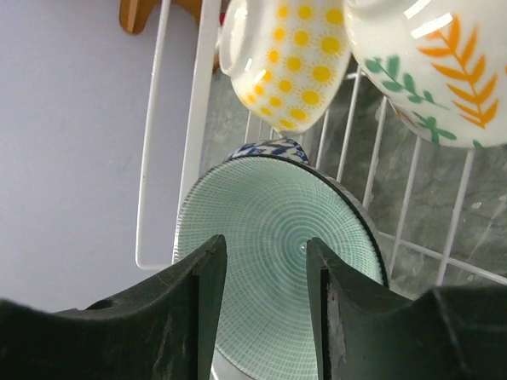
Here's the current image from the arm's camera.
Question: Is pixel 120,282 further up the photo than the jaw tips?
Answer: No.

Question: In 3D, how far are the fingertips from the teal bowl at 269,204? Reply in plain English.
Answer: Around 0.035 m to the teal bowl at 269,204.

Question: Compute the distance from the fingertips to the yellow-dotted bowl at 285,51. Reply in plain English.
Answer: Close to 0.115 m.

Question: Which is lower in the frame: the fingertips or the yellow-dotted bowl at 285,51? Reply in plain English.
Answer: The fingertips are lower in the frame.

